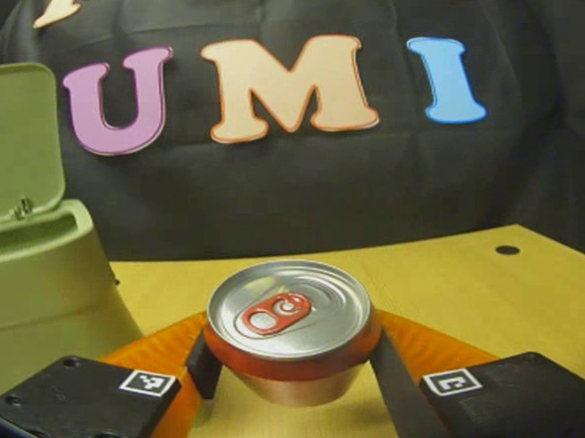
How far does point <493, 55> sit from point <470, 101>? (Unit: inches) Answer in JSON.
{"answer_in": 7.4}
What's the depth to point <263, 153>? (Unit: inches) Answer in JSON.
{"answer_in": 26.7}
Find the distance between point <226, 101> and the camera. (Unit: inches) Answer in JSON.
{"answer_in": 24.5}
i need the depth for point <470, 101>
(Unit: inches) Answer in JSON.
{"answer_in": 25.0}
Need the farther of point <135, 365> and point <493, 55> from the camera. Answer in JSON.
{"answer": "point <493, 55>"}
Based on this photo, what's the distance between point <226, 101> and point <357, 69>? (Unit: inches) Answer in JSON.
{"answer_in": 11.9}
